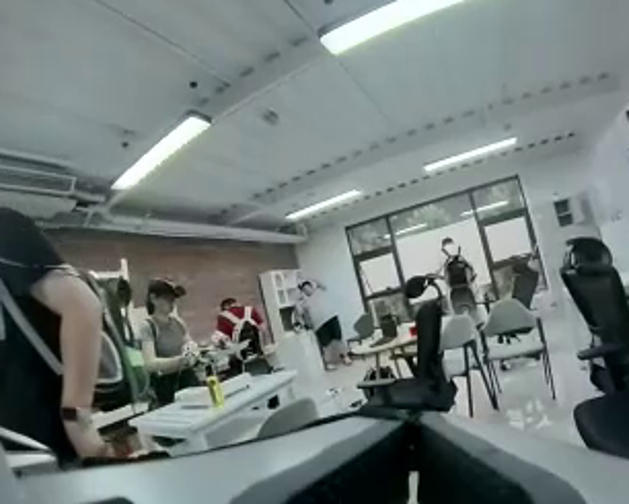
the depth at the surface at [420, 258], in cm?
436.9 centimeters
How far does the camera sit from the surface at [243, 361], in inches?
130.7 inches
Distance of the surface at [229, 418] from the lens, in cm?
138.4 centimeters
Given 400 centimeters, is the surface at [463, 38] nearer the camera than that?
yes
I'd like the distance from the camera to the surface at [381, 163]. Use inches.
145.6 inches
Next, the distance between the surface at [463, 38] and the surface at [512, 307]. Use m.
2.237 meters
